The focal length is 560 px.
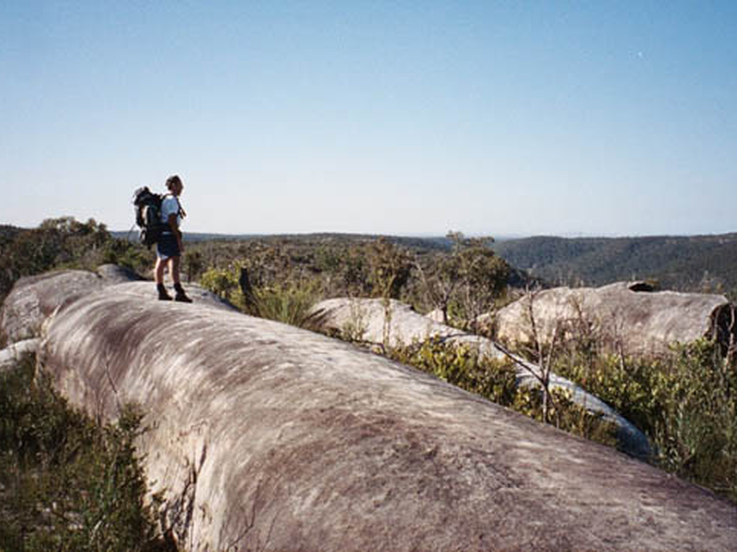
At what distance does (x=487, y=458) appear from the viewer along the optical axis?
6.22 ft

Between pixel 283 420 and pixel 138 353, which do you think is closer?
pixel 283 420

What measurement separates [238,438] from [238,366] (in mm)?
624

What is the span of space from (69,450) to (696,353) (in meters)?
6.64

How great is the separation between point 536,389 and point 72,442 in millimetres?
3861

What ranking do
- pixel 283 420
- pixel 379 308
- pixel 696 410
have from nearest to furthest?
pixel 283 420
pixel 696 410
pixel 379 308

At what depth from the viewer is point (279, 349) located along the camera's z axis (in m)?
3.23

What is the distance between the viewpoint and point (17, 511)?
3.51m

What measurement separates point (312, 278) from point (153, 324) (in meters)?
5.84

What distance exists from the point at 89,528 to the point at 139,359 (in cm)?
165

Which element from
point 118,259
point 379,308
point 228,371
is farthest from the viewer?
point 118,259

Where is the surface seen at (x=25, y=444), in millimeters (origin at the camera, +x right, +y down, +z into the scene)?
(-2777, 1366, 4593)

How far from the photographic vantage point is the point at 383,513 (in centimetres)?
173

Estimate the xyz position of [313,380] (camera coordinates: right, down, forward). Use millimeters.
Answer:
(-266, 507, 2722)

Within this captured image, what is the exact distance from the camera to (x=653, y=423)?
19.1 feet

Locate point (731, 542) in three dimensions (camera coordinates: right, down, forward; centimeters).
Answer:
(97, 71, 148)

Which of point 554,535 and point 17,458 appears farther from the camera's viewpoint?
point 17,458

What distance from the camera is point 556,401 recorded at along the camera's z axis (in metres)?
4.86

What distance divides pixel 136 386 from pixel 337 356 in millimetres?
1466

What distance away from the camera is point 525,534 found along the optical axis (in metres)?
1.51

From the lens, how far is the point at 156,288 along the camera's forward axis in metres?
7.03

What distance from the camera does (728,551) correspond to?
56.4 inches

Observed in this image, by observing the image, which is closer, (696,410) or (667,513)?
(667,513)
